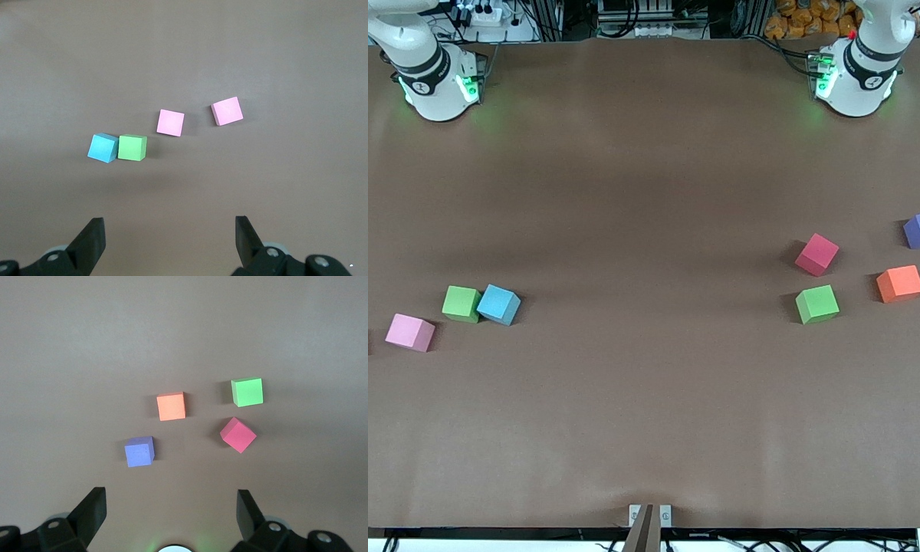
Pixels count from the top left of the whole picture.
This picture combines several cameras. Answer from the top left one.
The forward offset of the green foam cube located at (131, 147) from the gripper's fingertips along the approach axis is 16.2in.
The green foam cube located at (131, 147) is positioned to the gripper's left.
